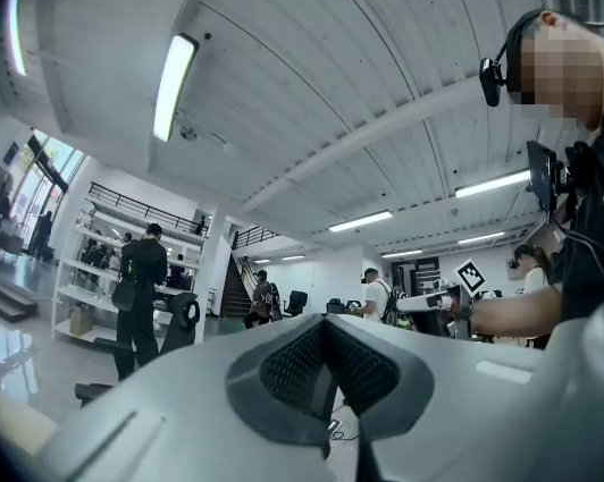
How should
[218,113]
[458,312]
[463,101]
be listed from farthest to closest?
[218,113]
[463,101]
[458,312]

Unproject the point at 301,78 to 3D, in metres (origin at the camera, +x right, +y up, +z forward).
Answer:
(-0.046, 1.411, 1.146)

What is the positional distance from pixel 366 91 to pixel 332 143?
0.725m

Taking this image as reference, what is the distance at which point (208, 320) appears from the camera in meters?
4.265

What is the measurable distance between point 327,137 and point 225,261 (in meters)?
4.624

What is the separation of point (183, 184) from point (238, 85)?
7.449ft

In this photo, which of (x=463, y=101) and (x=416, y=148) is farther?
(x=416, y=148)

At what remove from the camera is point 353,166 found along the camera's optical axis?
2147 mm

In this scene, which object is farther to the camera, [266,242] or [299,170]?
[266,242]

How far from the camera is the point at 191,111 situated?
149.8cm

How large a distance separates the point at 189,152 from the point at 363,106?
7.897 ft

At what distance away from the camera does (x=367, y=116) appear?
1402 mm

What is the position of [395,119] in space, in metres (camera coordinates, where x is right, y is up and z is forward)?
(0.855, 1.143, 1.242)

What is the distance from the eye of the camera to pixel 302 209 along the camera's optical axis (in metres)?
3.506

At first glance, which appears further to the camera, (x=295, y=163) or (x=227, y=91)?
(x=295, y=163)

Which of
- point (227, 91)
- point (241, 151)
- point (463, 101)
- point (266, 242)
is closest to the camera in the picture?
point (463, 101)

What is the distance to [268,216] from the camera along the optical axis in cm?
398.2

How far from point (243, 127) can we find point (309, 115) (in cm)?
78.4

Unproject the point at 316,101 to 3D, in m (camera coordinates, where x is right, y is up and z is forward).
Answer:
(0.103, 1.332, 1.347)

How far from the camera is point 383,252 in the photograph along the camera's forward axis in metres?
4.818

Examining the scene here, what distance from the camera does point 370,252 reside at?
4801 millimetres

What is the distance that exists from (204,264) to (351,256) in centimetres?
362.1

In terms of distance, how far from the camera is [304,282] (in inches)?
224.74
